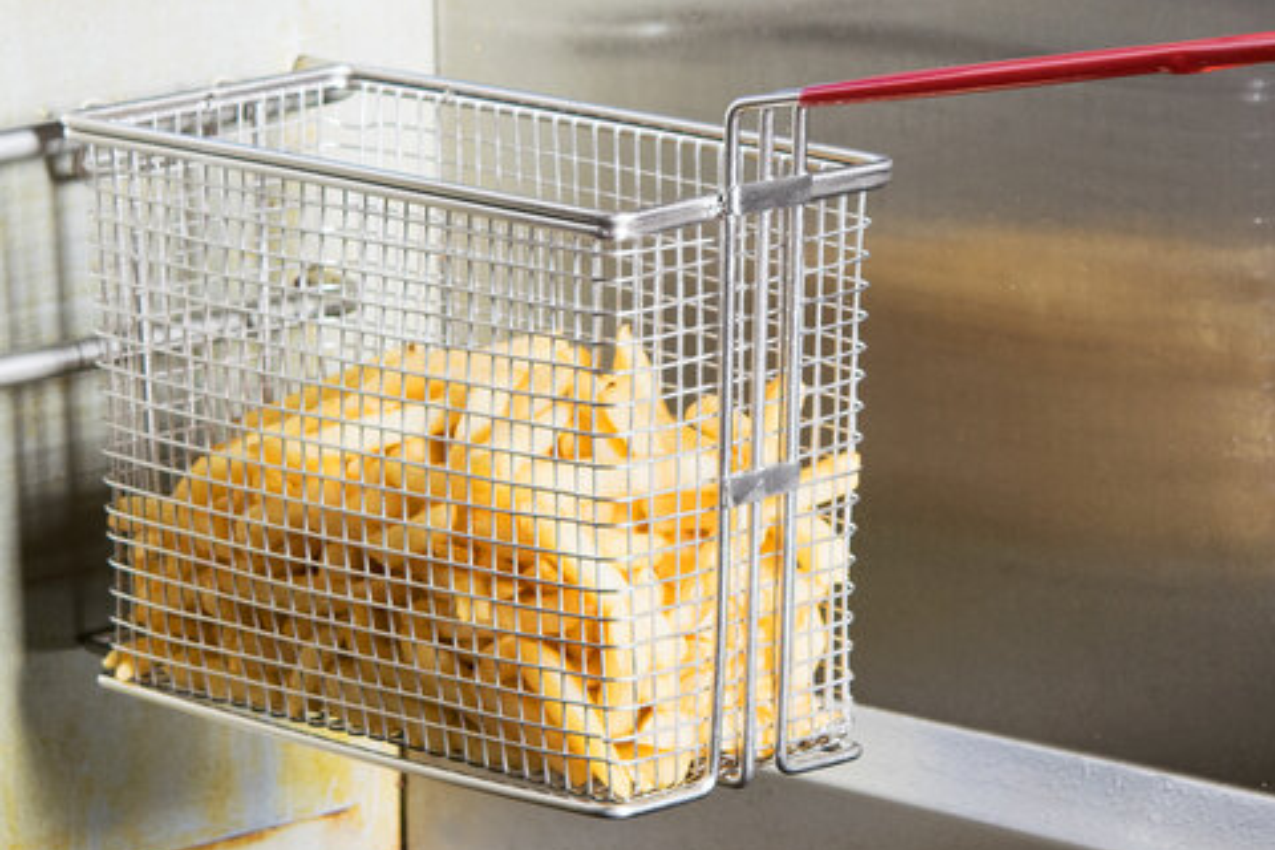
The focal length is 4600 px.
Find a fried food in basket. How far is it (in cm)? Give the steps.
Pixel: (495, 567)
Edges: (123, 545), (835, 588)
Span in the image = sqrt((835 - 123)^2 + (588 - 545)^2) = 713 px
True span ≈ 19.2 cm
Depth = focal length * true span / span in the image = 4600 * 19.2 / 713 = 123.9 cm
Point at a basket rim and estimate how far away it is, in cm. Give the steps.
Pixel: (442, 189)
Edges: (59, 118), (880, 181)
Span in the image = sqrt((880 - 59)^2 + (181 - 118)^2) = 823 px
True span ≈ 22.7 cm
Depth = focal length * true span / span in the image = 4600 * 22.7 / 823 = 126.9 cm
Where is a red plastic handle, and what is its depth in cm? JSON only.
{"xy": [1178, 59], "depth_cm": 111.1}
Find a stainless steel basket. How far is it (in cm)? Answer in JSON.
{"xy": [511, 418], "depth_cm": 122.4}
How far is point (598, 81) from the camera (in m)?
1.457
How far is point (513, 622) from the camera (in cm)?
122.1
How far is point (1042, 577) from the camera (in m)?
1.360
